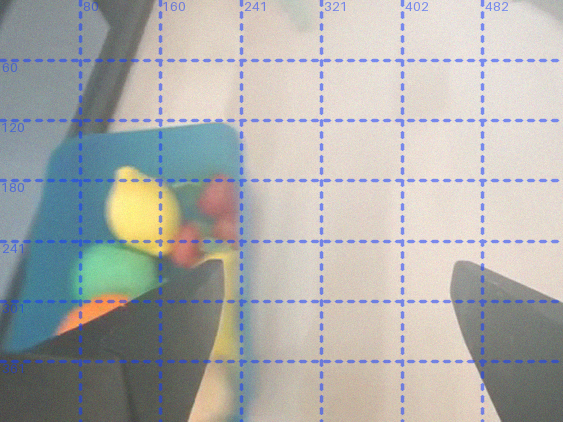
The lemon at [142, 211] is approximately 1.9 in in width.
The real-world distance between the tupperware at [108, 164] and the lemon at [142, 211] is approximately 2.0 in.
